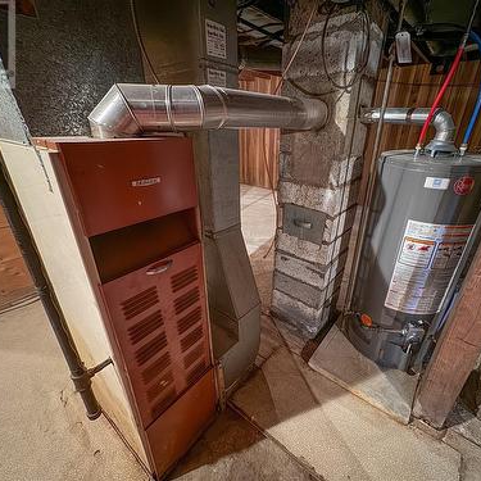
> Of the spot at (x=104, y=210) and the red pex pipe at (x=440, y=95), which sits deeper in the scene?
The red pex pipe at (x=440, y=95)
> I need to know which is nearer the camera, the spot at (x=421, y=275) or the flue pipe at (x=199, y=109).
The flue pipe at (x=199, y=109)
> depth from camera for the spot at (x=90, y=92)
(Unit: meters)
~1.18 meters
> what is distance of the spot at (x=340, y=89) to the camera
(Unit: meters)
~1.46 meters
> Estimate how far the flue pipe at (x=199, y=109) lies from the red pex pipe at (x=440, y=95) in the physical scene. (Unit: meters)
~1.06 meters
